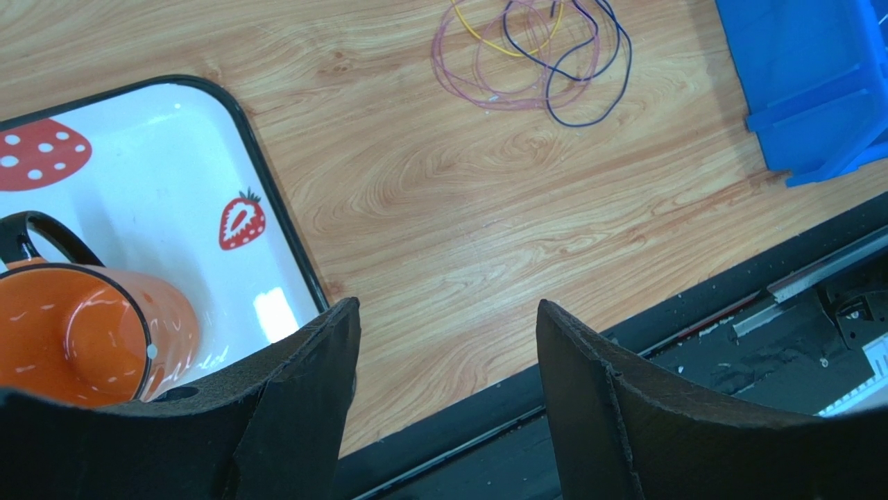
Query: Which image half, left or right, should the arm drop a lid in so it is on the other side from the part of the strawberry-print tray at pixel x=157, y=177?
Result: Right
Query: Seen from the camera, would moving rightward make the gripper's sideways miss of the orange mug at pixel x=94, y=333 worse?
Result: Yes
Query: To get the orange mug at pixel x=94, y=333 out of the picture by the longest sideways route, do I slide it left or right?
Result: Right
